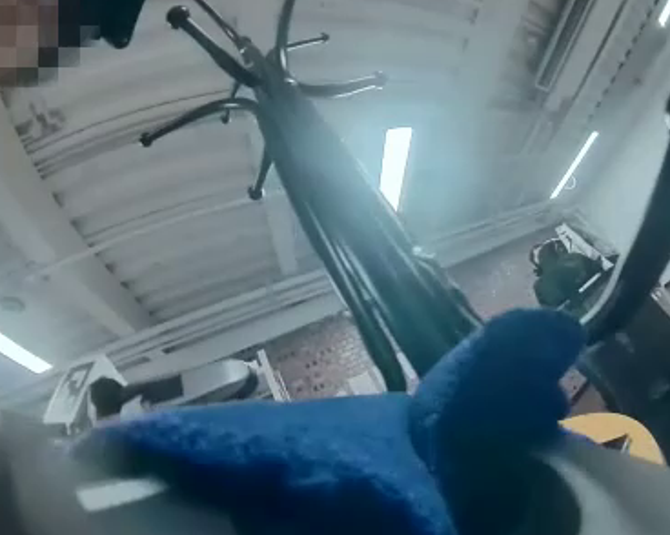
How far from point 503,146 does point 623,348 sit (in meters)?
3.012

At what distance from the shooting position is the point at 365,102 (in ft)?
6.515

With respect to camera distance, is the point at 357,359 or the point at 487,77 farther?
the point at 357,359

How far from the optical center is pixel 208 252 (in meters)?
2.601

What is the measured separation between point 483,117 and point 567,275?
2219mm

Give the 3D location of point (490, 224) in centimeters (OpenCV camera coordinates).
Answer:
(214.9, -62.3, 339.9)

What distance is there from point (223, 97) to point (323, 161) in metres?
1.923

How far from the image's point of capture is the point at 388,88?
192.9cm

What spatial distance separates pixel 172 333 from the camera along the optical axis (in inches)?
100.83

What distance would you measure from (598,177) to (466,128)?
331.0cm

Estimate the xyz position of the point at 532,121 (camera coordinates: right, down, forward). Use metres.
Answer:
(2.358, -1.910, 2.600)

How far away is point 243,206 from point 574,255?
7.874ft

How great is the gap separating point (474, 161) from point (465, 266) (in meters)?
1.448

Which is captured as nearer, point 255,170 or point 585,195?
point 255,170

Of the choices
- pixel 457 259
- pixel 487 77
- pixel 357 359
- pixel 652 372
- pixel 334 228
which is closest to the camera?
pixel 334 228

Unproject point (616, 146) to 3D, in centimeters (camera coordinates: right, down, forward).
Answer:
(425.6, -202.0, 263.5)

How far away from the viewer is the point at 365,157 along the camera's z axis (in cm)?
241.8

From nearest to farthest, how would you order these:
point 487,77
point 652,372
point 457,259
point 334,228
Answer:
point 334,228
point 652,372
point 487,77
point 457,259

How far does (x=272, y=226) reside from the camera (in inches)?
90.34

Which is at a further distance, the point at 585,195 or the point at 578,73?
the point at 585,195

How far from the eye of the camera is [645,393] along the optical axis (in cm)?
54.1

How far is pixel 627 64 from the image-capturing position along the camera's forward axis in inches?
73.58

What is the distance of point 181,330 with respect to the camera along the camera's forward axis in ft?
8.463
